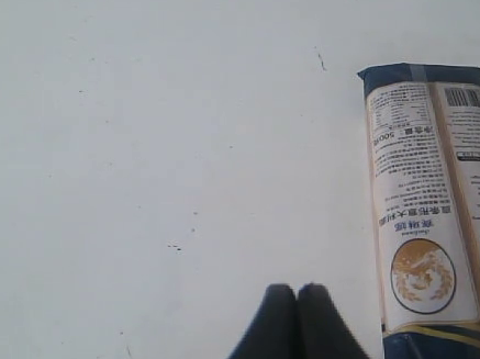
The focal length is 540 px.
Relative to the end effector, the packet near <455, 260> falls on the right.
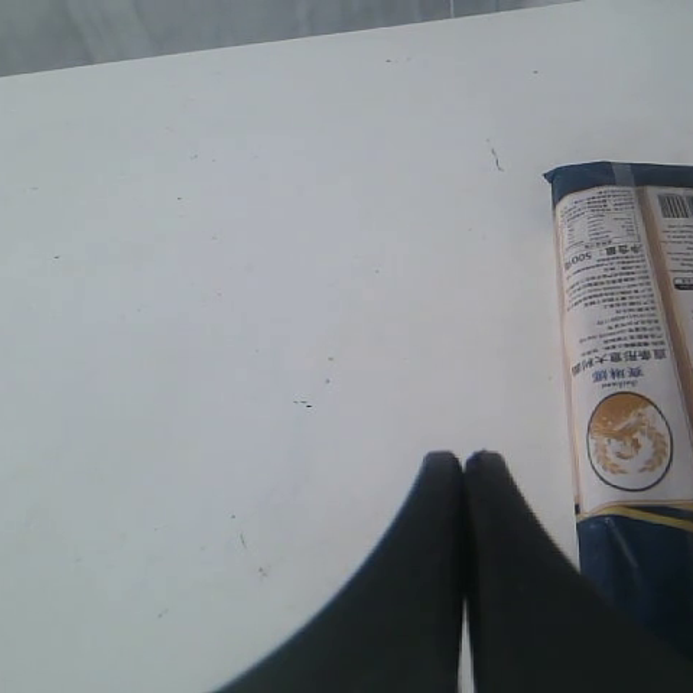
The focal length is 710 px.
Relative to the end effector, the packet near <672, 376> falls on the right.
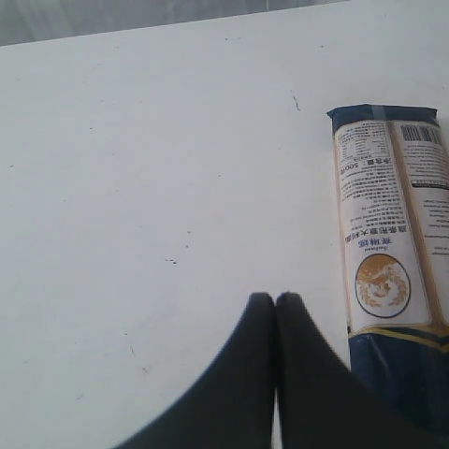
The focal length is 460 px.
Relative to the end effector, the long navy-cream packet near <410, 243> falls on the right.
